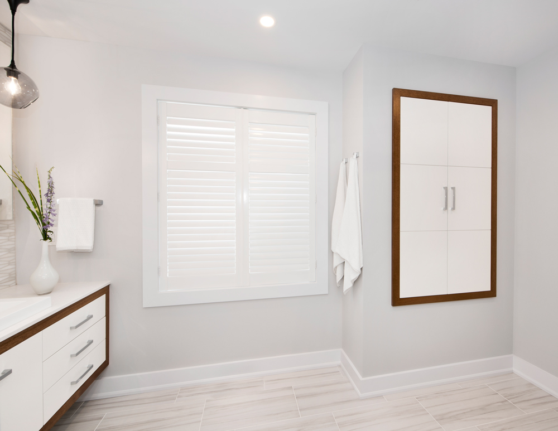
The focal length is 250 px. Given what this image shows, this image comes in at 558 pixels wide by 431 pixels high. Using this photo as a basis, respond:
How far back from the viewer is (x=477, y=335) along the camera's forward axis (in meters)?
2.05

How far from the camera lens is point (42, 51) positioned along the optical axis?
5.63 feet

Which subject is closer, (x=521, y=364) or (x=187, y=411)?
(x=187, y=411)

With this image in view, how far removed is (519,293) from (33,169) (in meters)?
3.79

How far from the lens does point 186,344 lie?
76.2 inches

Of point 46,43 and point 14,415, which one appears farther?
point 46,43

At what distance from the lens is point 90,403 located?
175 centimetres

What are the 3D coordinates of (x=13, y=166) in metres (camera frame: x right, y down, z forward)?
(-1.75, -0.32, 1.66)

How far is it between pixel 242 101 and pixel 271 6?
0.65 meters

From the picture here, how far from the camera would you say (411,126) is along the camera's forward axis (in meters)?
1.86

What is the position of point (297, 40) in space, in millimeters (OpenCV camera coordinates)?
(126, -1222, 1761)

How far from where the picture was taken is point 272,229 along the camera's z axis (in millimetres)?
2072

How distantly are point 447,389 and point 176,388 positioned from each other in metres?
2.04

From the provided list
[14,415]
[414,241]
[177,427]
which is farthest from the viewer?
[414,241]

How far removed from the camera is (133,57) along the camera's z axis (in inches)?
72.2

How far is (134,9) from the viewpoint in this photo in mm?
1492

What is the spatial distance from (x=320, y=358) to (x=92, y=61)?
287 centimetres

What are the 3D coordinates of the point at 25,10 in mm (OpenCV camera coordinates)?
(-1493, -1209, 1486)

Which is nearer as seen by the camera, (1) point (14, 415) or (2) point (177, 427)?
(1) point (14, 415)

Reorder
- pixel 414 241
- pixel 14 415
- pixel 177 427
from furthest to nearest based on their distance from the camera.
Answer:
pixel 414 241 > pixel 177 427 > pixel 14 415

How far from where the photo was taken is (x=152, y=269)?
6.10ft

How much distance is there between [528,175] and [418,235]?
106cm

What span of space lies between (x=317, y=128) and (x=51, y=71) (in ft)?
6.37
